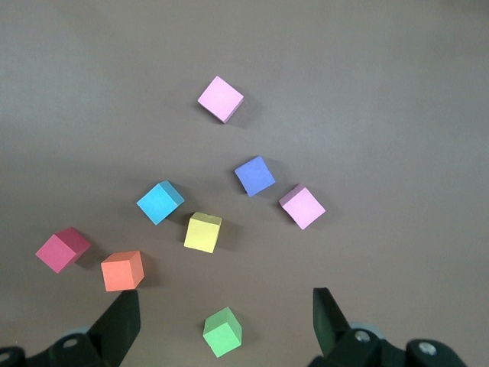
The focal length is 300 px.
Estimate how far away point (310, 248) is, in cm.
64.4
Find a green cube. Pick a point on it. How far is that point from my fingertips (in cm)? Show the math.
Where the fingertips would meet: pixel (226, 292), depth ≈ 16.4 cm
Green cube: pixel (222, 332), depth ≈ 61.3 cm
Ahead = object depth − fingertip depth = 61.3 − 16.4 = 44.9 cm
Right of the fingertips ≈ -3.8 cm
Down from the fingertips ≈ 24.7 cm
Total distance = √(ahead² + right² + down²) = √(44.9² + (-3.8)² + 24.7²) = 51.4 cm
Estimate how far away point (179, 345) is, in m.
0.676
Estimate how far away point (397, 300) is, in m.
0.656
